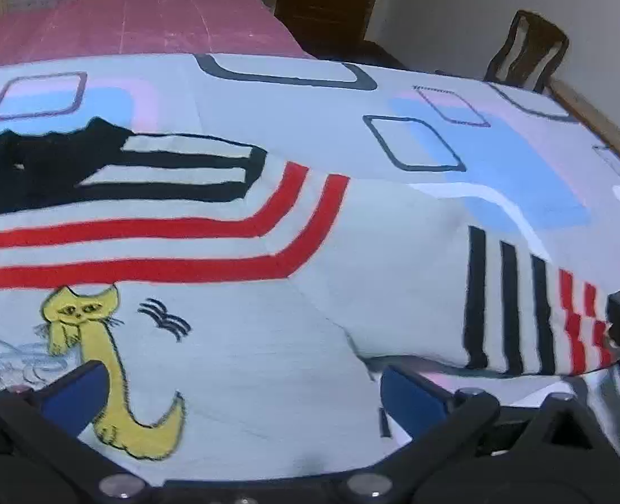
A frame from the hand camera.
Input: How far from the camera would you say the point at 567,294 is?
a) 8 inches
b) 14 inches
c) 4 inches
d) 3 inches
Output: b
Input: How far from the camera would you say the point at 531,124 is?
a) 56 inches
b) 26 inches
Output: b
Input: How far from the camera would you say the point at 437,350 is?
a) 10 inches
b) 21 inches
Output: a
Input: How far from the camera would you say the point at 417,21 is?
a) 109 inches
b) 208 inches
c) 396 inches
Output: a
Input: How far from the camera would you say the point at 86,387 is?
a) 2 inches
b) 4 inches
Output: b
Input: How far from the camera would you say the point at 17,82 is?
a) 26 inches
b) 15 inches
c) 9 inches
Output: b
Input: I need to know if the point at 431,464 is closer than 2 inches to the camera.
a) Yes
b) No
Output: b
